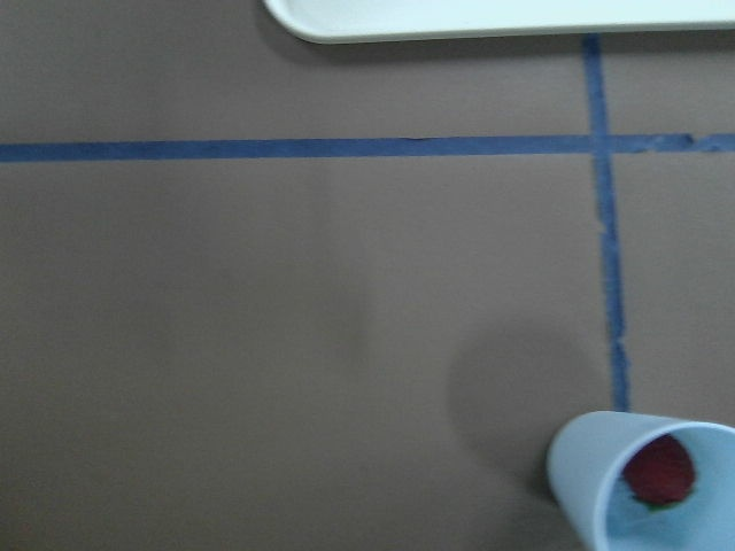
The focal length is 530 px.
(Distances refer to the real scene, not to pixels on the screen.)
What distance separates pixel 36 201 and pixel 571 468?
293mm

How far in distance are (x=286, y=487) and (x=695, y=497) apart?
18.9cm

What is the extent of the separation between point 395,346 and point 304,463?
0.245 ft

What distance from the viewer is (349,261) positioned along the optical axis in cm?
27.7

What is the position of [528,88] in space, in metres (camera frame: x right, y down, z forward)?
(0.085, -0.100, 0.282)

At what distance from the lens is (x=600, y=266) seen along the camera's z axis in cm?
27.5

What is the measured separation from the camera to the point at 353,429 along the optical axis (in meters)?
0.271

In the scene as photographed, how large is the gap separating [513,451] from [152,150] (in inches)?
9.55

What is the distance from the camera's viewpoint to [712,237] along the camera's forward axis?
0.905 ft

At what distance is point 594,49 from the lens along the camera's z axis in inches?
11.15

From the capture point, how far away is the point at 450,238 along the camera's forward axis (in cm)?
27.7

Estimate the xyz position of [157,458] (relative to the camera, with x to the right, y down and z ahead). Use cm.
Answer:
(-10.6, 9.1, 27.0)

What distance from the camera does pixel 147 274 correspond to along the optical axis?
277 mm

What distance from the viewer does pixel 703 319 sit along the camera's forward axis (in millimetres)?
273

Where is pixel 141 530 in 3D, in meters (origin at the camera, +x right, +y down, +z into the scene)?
(-0.114, 0.127, 0.268)

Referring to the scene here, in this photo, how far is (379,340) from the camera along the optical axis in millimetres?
274

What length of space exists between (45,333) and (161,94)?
0.454 feet

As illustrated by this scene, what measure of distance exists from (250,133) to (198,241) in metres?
0.063
